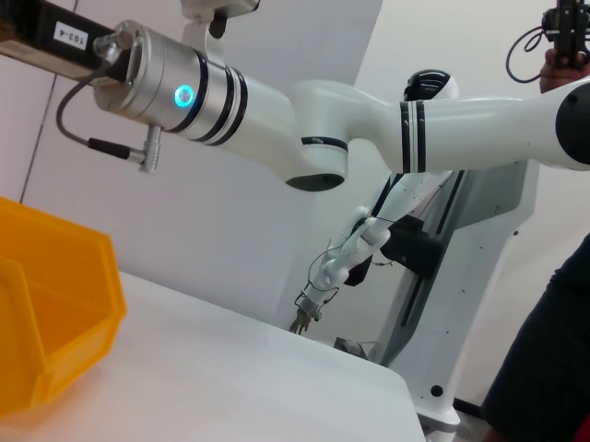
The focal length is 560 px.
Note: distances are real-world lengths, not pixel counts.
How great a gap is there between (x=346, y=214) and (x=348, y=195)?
8.4 centimetres

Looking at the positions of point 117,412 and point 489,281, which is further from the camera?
point 489,281

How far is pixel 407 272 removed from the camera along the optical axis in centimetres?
208.1

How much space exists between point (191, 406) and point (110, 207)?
408 mm

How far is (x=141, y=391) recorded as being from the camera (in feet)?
1.623

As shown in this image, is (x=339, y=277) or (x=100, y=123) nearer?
(x=100, y=123)

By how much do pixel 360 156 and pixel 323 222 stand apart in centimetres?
34.5

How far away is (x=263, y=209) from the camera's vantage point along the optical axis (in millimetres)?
798

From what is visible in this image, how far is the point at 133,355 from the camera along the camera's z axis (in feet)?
1.815

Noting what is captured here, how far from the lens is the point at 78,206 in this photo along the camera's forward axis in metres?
0.823

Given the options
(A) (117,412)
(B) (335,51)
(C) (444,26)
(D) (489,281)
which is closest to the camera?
(A) (117,412)

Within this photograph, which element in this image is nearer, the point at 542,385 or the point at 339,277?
the point at 542,385

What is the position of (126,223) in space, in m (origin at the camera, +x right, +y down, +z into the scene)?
(-0.235, 0.000, 0.818)

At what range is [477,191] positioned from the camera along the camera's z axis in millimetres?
1939

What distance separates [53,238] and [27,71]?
36.1 centimetres

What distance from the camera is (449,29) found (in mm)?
2421

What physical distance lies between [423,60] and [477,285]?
1.070m

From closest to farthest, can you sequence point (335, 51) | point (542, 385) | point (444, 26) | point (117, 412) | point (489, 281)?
point (117, 412) < point (335, 51) < point (542, 385) < point (489, 281) < point (444, 26)

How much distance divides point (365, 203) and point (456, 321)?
2.444ft

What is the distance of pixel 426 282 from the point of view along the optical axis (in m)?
1.995

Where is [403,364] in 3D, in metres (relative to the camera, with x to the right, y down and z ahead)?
(0.407, 0.502, 2.006)

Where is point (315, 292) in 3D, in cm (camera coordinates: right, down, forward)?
(9.4, 24.1, 195.5)

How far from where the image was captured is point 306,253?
102.15 inches
